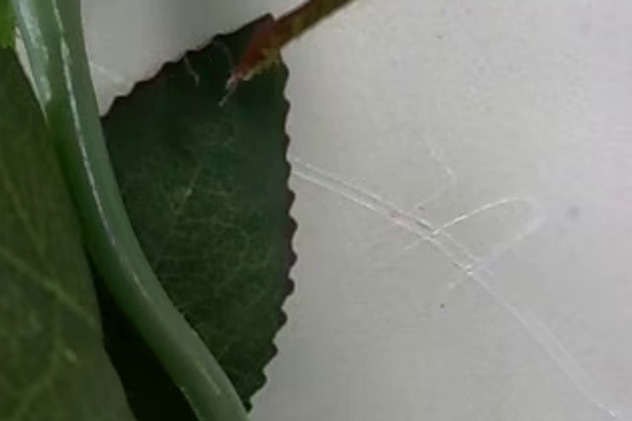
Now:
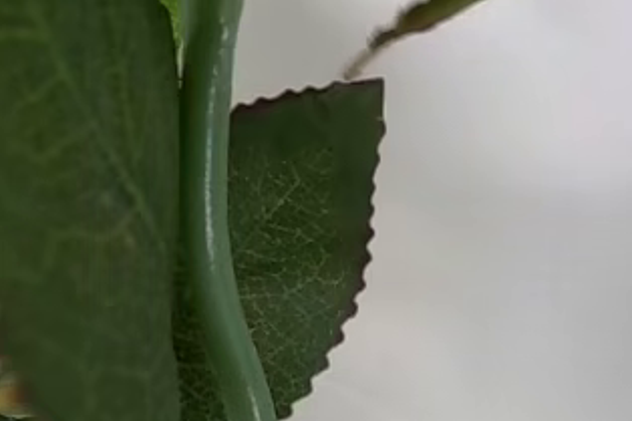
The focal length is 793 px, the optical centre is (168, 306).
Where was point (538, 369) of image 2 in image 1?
out of view
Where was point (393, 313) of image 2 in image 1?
[621, 123]
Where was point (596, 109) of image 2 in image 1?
out of view
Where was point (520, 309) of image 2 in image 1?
out of view
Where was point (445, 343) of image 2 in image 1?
out of view
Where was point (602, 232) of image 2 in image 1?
out of view
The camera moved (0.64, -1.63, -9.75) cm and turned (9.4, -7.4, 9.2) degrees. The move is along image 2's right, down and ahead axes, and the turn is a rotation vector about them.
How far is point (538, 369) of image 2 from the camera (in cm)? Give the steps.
Match in image 1: out of view, so can't triangulate
Depth ~ 17.9 cm
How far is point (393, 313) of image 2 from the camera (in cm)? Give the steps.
Match in image 1: (621, 123)
Lens distortion: small
With the camera's turn undone = (621, 123) rotated by (-9.4, 7.4, -9.2) degrees = (722, 165)
Disparity in x = 722 - 393 = 329 px
Pixels from centre = 722 - 168 = 554 px
Depth = (focal length * move right - pixels from centre * move ahead) / disparity = (793 * 0.64 - 554 * (-9.75)) / 329 = (507.52 - (-5401.5)) / 329 = 5909.02 / 329 = 18.0 cm
